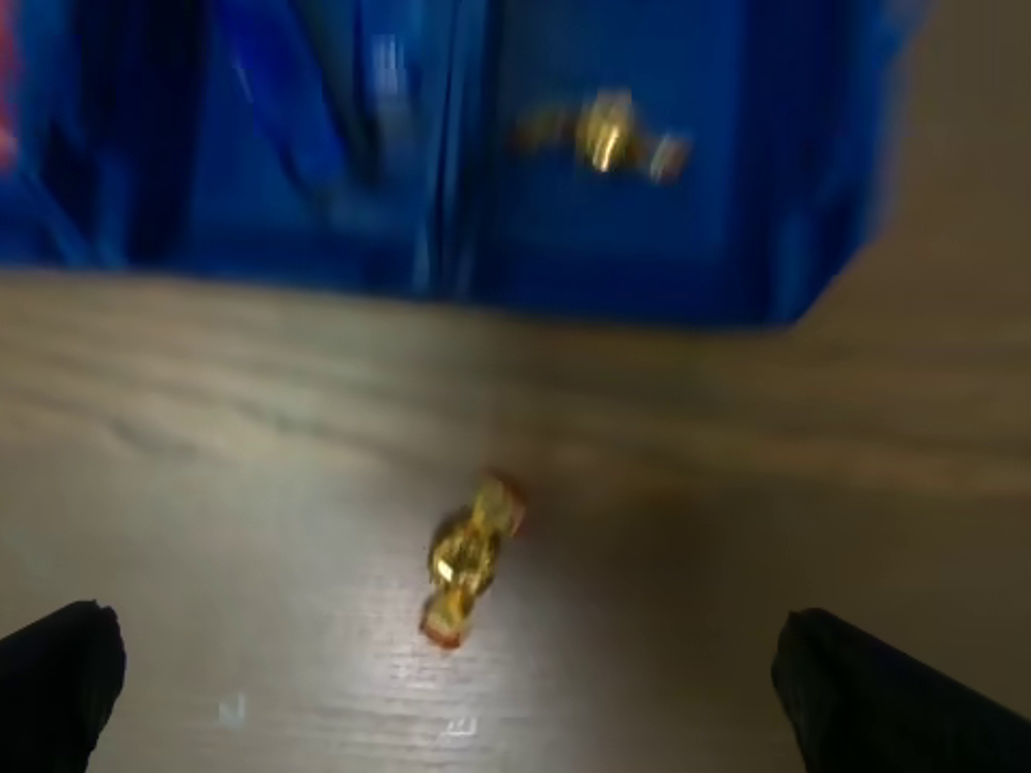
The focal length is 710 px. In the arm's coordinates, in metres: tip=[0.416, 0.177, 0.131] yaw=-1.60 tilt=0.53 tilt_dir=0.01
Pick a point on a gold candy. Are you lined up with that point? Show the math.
Gold candy: at (482, 527)
Where the gripper would land: (469, 499)
Gap right in the image ≈ 0.004 m
Gap up in the image ≈ -0.009 m
Image right, in the arm's axes = (cos(yaw), sin(yaw)) = (cos(-1.60), sin(-1.60)) = (-0.029, -1.000)
Image up, in the arm's axes = (-sin(yaw), cos(yaw)) = (1.000, -0.029)
Move = gap right × image right + gap up × image up = 0.004 × (-0.029, -1.000) + (-0.009) × (1.000, -0.029) = (-0.009, -0.004) m
Target = tip + move = (0.416, 0.177) + (-0.009, -0.004) = (0.407, 0.173) m
Distance to move = √((-0.009)² + (-0.004)²) = 0.010 m
Lined up (within 0.02 m)? 0.010 < 0.02, so yes
